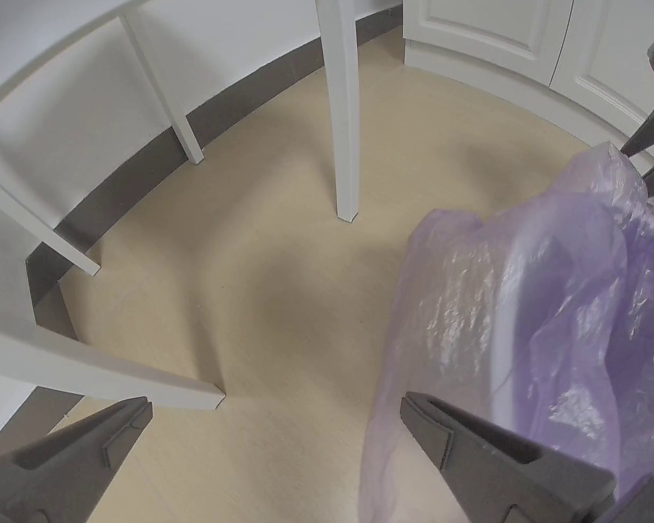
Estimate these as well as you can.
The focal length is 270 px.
Question: How far back from the lens is the point at <331, 453> (centimeters)? No need to be exact. Write numbers in words.
Answer: Twenty-eight centimetres.

Question: How far back from the lens is the point at <340, 110> (centimeters)? No need to be exact. Write numbers in words.
Answer: Twenty-seven centimetres.

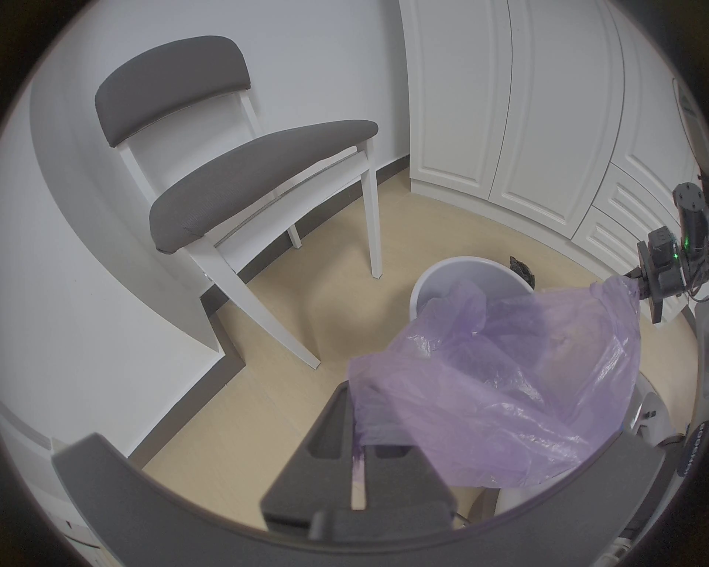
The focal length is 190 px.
Question: How far back from the lens is the point at <394, 212> (centimeters)? No need to be exact. Write numbers in words.
Answer: Eighty-four centimetres.

Question: How far back from the lens is the point at <287, 283> (centimeters)? No need to be exact. Write numbers in words.
Answer: Sixty-six centimetres.

